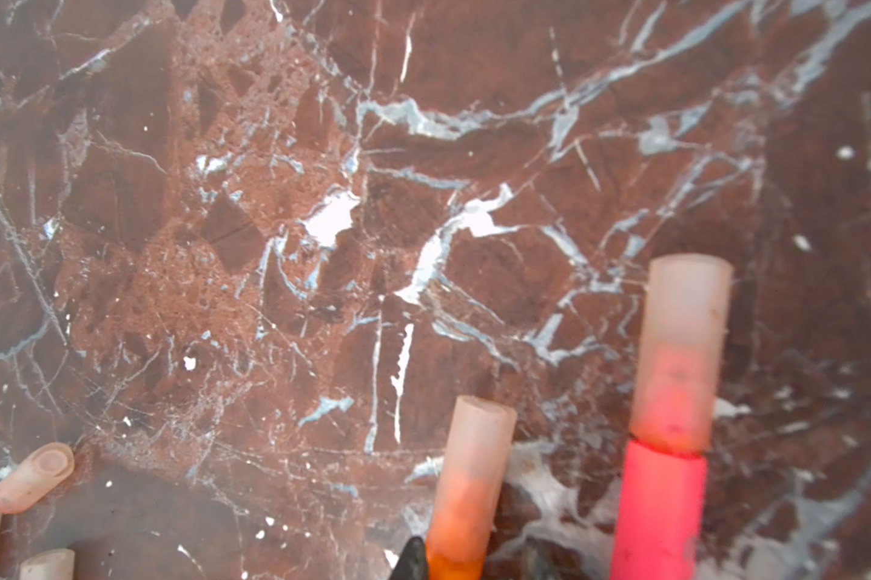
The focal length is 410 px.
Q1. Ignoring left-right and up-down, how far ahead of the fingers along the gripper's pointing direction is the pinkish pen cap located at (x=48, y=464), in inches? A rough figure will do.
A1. approx. 3 in

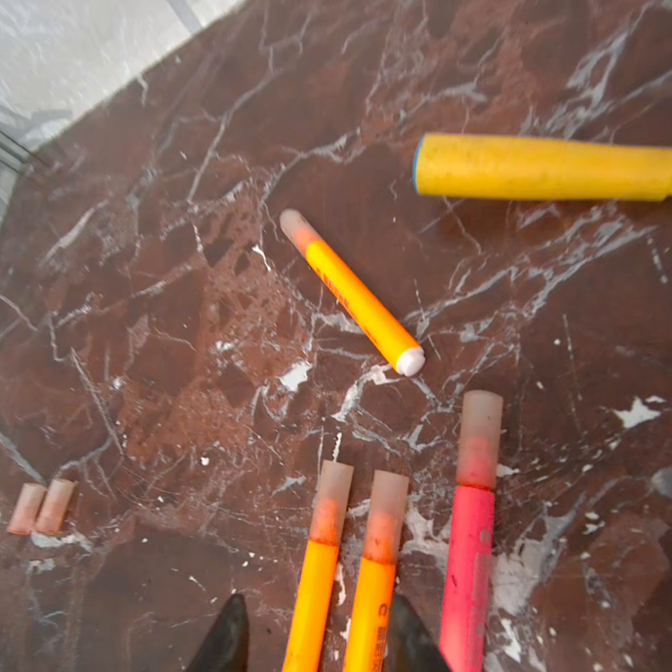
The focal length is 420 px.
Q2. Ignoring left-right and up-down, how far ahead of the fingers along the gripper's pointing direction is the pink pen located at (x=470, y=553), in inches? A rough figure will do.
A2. approx. 2 in

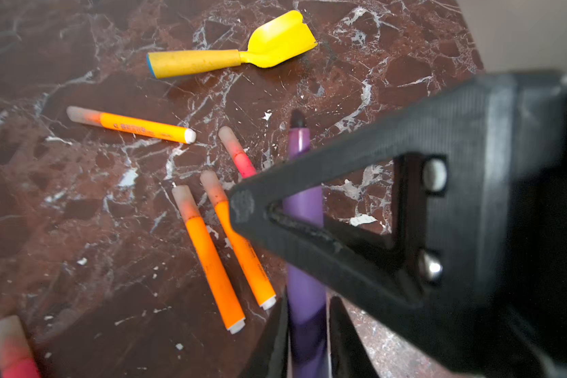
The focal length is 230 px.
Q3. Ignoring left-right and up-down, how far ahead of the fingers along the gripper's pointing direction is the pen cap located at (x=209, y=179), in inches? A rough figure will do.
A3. approx. 6 in

